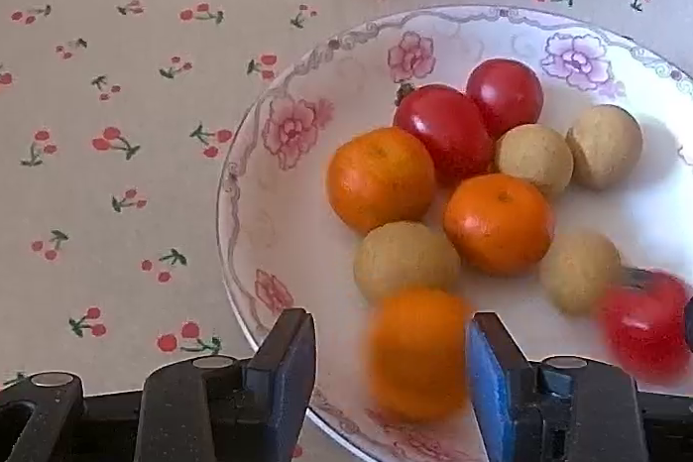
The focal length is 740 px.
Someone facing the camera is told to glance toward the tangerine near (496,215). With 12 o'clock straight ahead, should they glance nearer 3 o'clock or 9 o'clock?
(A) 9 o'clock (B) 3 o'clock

A

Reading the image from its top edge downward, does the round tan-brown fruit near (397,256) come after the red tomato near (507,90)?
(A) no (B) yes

B

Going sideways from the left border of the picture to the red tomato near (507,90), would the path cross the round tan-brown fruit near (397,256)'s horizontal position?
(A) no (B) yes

B

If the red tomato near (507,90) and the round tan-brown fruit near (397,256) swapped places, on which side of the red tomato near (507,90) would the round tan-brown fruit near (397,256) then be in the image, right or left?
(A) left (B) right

B

